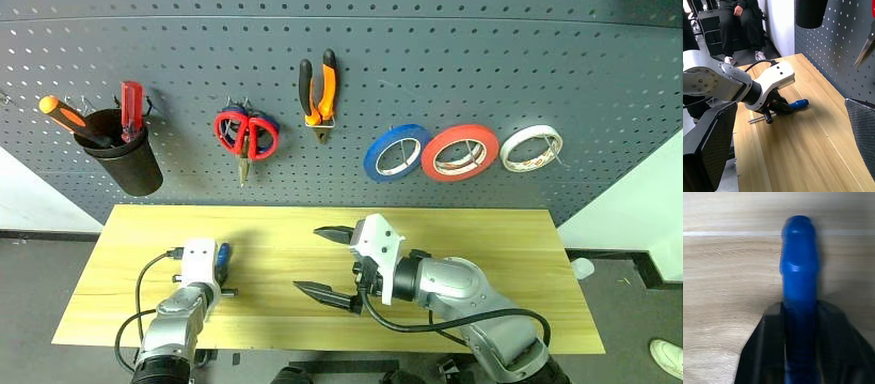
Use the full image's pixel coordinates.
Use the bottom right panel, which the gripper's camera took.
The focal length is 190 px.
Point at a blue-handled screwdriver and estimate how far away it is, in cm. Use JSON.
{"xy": [799, 295], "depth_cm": 8.9}
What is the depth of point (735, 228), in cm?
12.4
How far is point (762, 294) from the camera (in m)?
0.110
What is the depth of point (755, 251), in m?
0.118
